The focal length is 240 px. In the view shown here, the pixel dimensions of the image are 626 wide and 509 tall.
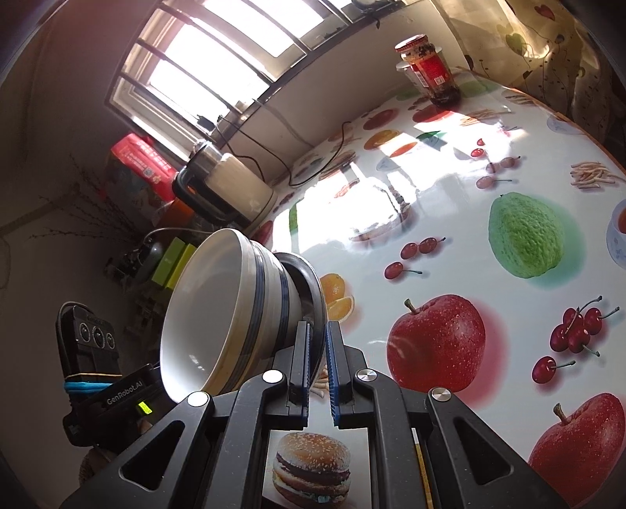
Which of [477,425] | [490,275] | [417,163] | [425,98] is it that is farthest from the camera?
[425,98]

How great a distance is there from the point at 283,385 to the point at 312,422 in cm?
15.9

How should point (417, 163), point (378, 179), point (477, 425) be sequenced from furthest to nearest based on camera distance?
1. point (378, 179)
2. point (417, 163)
3. point (477, 425)

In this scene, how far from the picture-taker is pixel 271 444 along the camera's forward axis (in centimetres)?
20.5

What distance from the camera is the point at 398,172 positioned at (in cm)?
30.7

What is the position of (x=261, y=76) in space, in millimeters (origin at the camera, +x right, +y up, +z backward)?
(-141, 525, -502)

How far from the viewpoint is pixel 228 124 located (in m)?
0.618

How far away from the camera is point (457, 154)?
240 mm

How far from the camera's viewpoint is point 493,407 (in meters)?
0.103

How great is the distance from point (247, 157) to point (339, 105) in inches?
13.13

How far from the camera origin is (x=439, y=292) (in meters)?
0.182

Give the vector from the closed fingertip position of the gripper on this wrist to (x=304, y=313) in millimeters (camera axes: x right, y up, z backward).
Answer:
(-6, 10, -7)

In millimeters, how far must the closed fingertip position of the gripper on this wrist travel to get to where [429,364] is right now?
98

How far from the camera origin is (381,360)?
0.615 ft

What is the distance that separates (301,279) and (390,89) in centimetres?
61.8

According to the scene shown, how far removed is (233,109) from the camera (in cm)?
58.6

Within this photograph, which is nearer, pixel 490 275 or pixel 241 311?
pixel 241 311

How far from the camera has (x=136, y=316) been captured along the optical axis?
0.926 m

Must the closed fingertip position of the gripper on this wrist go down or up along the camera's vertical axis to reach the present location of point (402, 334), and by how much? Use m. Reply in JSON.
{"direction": "down", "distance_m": 0.021}

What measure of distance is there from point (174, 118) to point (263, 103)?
0.433m

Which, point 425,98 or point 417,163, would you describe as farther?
point 425,98

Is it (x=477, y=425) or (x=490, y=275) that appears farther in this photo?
(x=490, y=275)

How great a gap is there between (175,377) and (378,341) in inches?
6.57

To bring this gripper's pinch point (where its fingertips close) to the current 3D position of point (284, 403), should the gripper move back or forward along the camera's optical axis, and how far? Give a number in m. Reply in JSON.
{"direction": "back", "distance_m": 0.058}

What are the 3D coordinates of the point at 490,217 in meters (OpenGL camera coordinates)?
(0.164, 0.044, -0.174)

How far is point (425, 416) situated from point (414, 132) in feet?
1.343

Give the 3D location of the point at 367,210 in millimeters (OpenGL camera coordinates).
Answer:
(73, 75, -312)
